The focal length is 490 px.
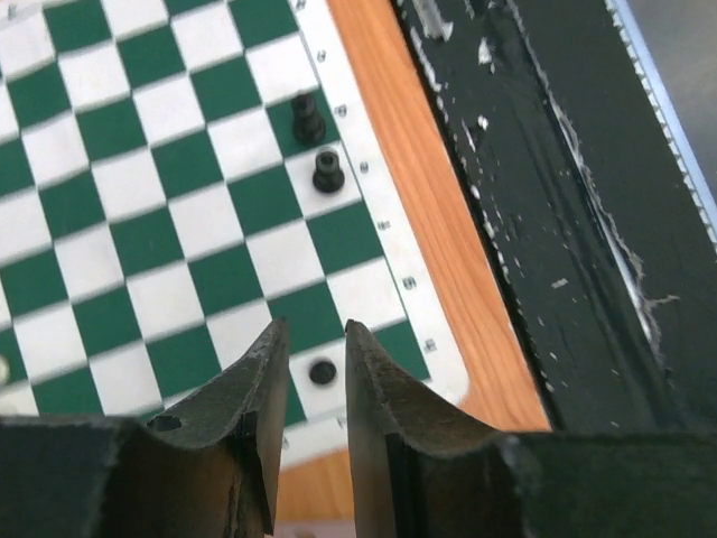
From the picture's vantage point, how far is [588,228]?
29.3 centimetres

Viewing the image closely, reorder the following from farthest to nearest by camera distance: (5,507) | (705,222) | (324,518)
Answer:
(705,222) → (324,518) → (5,507)

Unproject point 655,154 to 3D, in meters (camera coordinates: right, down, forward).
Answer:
(0.173, -0.067, 0.295)

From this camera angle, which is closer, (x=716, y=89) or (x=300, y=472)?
(x=300, y=472)

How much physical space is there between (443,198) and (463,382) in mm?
107

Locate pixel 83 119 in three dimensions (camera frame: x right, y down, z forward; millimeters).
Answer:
(-170, -92, 286)

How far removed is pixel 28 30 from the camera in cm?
29.0

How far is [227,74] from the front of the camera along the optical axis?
11.52 inches

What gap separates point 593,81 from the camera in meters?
0.30

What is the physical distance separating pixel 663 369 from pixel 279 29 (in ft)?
0.98

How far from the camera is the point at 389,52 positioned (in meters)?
0.30

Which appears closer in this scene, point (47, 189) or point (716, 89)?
point (47, 189)

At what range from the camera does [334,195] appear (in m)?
0.29

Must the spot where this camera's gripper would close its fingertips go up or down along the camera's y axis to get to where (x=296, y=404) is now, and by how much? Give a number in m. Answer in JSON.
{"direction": "down", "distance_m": 0.058}

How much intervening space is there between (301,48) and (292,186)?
87 mm

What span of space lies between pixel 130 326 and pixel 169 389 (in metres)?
0.04

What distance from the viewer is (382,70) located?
0.979ft

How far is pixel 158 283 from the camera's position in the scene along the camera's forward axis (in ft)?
0.91

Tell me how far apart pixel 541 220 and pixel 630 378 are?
101mm

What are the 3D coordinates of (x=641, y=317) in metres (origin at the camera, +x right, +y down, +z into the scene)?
(0.160, 0.028, 0.286)

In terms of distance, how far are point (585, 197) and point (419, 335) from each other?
128mm

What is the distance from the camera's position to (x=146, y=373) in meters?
0.27

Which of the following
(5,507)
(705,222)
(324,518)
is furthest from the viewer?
(705,222)

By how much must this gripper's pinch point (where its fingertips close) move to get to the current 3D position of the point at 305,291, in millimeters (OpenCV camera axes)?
(-18, -6, 132)

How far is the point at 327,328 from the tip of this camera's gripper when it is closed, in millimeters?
131

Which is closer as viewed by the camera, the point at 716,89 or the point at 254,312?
the point at 254,312

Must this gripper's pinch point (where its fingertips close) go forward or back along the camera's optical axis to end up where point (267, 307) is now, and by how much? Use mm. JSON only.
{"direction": "forward", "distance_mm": 130}
